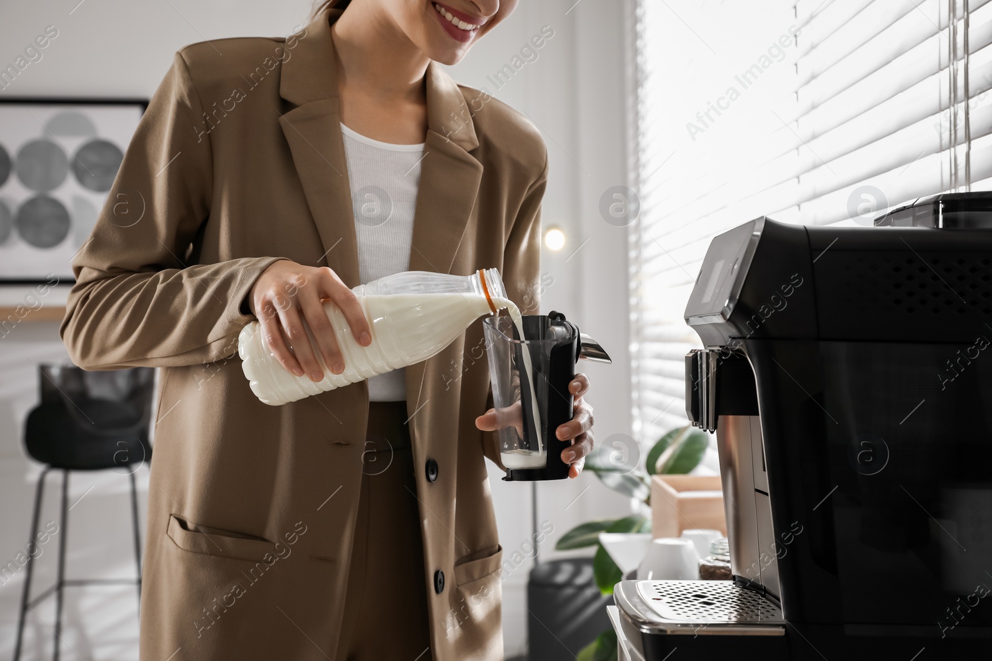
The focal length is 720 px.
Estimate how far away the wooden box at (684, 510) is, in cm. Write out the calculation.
Edge pixels: (651, 507), (724, 507)
Physical size ≈ 14.6 cm
Apparent size = 724 − 651 = 73 px
Depth = focal length × physical size ÷ apparent size = 720 × 14.6 ÷ 73 = 144.0 cm
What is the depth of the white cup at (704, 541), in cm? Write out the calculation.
Edge pixels: (680, 536), (723, 536)
Physical size ≈ 7.7 cm
Apparent size = 723 − 680 = 43 px
Depth = focal length × physical size ÷ apparent size = 720 × 7.7 ÷ 43 = 128.9 cm
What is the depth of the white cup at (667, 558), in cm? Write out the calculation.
Edge pixels: (637, 568), (698, 568)
Physical size ≈ 9.8 cm
Apparent size = 698 − 637 = 61 px
Depth = focal length × physical size ÷ apparent size = 720 × 9.8 ÷ 61 = 115.7 cm
